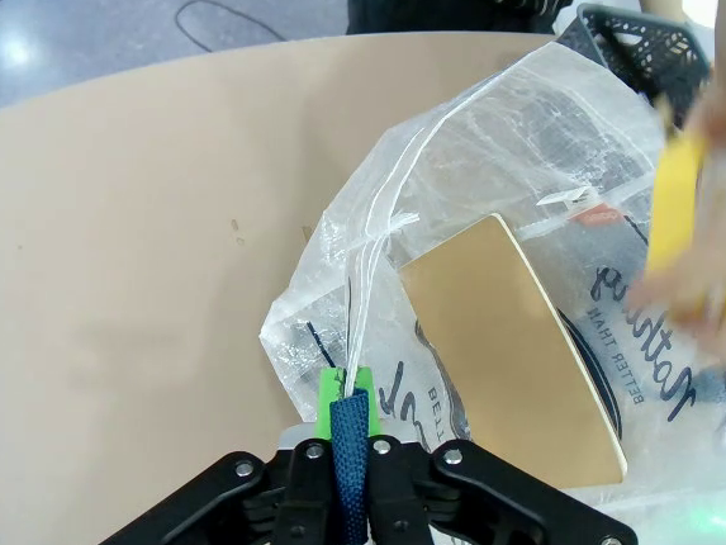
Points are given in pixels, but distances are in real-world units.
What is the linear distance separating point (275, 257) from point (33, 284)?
0.695ft

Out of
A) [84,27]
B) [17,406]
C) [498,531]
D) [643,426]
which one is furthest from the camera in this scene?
[84,27]

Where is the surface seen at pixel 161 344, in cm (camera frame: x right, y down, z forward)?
(-15.8, 5.5, 33.3)

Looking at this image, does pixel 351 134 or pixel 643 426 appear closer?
pixel 643 426

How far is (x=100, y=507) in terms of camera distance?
0.958 feet

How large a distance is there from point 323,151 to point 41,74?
4.999ft

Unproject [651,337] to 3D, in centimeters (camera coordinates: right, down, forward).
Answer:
(14.9, 3.2, 20.3)

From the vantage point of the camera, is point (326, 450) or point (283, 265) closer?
point (326, 450)

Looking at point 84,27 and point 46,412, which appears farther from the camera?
point 84,27

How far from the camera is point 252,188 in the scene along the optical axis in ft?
1.23

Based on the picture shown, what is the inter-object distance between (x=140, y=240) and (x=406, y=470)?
31.8 centimetres

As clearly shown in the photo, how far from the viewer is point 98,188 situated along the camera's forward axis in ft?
1.12

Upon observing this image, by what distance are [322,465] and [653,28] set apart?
1.823ft

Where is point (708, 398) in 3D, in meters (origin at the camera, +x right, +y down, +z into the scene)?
(0.180, 0.064, 0.184)

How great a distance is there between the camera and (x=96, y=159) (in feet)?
1.14

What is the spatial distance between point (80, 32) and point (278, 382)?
65.98 inches

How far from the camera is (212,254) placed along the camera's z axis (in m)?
0.36

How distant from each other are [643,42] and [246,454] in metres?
0.55

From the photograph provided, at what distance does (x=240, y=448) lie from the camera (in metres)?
0.33

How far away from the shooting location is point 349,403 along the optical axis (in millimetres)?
126

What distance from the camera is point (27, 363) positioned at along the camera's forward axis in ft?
0.99

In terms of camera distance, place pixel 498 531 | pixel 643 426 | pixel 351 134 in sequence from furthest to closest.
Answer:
1. pixel 351 134
2. pixel 643 426
3. pixel 498 531

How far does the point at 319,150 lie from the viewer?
1.296 ft
